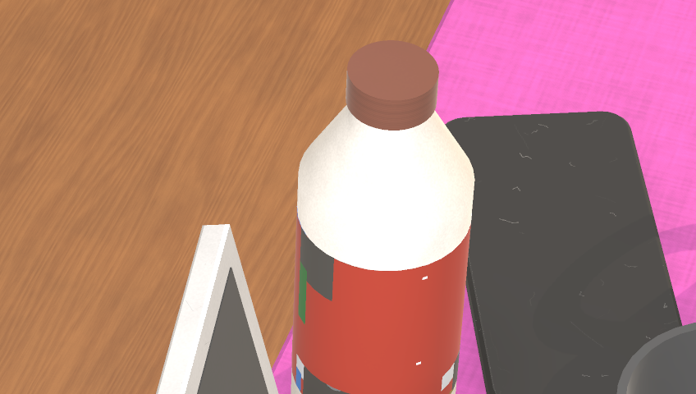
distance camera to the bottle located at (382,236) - 97.2cm
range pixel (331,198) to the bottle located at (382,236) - 2.1cm
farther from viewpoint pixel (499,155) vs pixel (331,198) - pixel (499,155)
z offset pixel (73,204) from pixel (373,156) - 120.4cm
